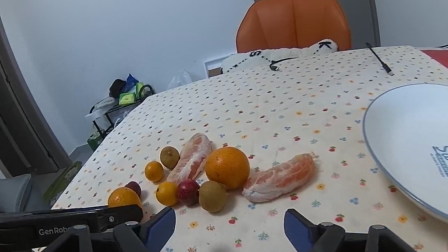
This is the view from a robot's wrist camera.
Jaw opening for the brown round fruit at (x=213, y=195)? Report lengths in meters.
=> Looks like 0.026 meters.
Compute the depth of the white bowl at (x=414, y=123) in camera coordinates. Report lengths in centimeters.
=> I'd estimate 20.2 centimeters.
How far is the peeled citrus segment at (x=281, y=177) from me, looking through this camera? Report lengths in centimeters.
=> Depth: 19.7 centimeters.
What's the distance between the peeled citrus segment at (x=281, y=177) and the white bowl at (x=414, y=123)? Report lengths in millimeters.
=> I get 167 millimeters.
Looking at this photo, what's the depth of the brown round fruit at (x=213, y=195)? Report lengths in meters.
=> Roughly 0.206 meters.
